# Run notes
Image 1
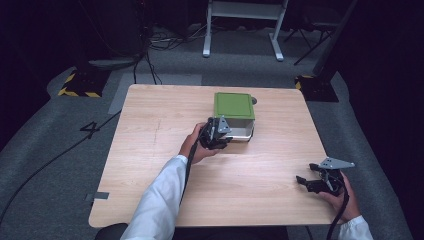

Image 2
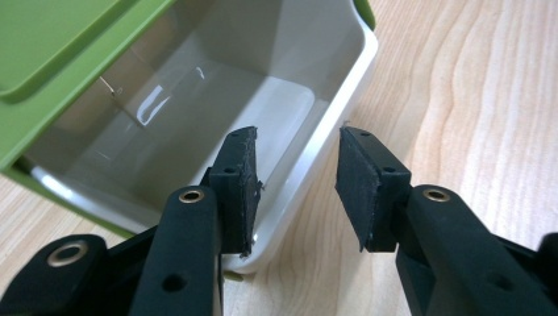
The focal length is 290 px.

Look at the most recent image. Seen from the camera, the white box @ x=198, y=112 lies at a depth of 0.223 m.
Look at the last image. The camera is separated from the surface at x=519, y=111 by 0.177 m.
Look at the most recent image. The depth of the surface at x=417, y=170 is 0.172 m.
